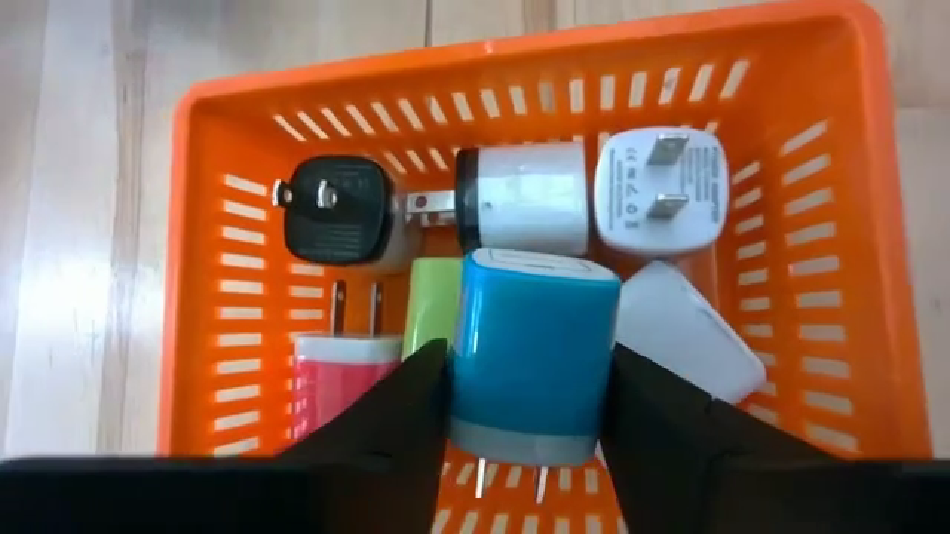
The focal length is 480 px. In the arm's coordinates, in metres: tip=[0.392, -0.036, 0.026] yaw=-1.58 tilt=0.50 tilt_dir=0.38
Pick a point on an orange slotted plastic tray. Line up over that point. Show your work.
Orange slotted plastic tray: pixel (763, 73)
Going straight down, the gripper lands at: (523, 355)
Error right in the image: about 0.051 m
Error up in the image: about 0.058 m
Image right, in the arm's axes = (cos(yaw), sin(yaw)) = (cos(-1.58), sin(-1.58)) = (-0.009, -1.000)
Image up, in the arm's axes = (-sin(yaw), cos(yaw)) = (1.000, -0.009)
Move = error right * image right + error up * image up = 0.051 * (-0.009, -1.000) + 0.058 * (1.000, -0.009) = (0.058, -0.052) m
New position = tip + move = (0.392, -0.036) + (0.058, -0.052) = (0.450, -0.088) m
Distance to move = sqrt(0.058^2 + (-0.052)^2) = 0.078 m
Already lined up (within 0.02 m)? 0.078 >= 0.02, so no
